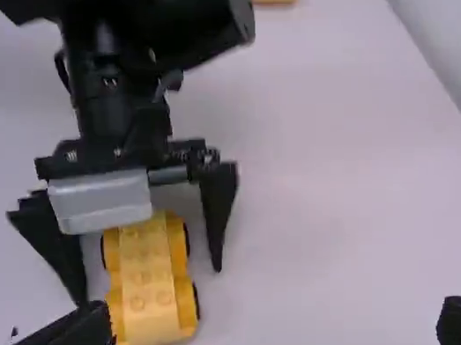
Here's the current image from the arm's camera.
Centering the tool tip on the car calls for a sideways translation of 8.5 cm to the left.
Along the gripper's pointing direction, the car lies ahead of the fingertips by 10.5 cm.
